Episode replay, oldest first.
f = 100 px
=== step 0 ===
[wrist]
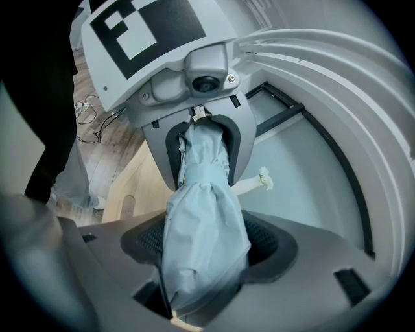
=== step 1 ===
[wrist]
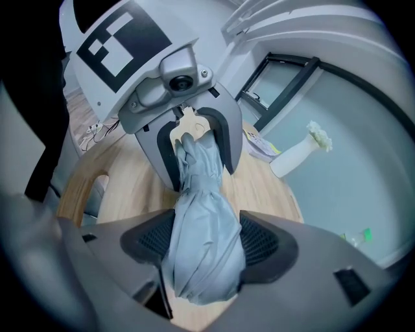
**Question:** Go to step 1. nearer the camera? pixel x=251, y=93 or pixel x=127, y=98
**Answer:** Pixel x=127, y=98 is closer to the camera.

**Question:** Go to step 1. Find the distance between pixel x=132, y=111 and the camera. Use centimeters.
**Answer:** 7.2 cm or so.

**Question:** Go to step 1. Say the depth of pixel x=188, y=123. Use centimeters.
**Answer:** Approximately 31.7 cm.

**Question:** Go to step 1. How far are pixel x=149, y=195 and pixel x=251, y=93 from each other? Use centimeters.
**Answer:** Estimated: 187.0 cm.

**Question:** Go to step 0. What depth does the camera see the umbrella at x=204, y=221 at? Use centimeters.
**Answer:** Roughly 6.6 cm.

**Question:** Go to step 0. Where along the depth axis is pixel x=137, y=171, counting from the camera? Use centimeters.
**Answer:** Estimated at 27.7 cm.

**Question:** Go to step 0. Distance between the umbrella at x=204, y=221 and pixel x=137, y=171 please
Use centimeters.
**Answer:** About 31.2 cm, straight-line.

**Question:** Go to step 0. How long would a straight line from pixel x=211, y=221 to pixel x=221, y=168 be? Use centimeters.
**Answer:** It comes to 5.8 cm.

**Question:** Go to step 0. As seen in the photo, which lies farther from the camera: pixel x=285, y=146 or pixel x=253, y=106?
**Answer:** Pixel x=253, y=106 lies farther out.

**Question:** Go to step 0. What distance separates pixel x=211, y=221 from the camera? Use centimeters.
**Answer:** 6.6 cm, roughly.

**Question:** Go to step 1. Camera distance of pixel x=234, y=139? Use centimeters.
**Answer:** Its depth is about 11.5 cm.

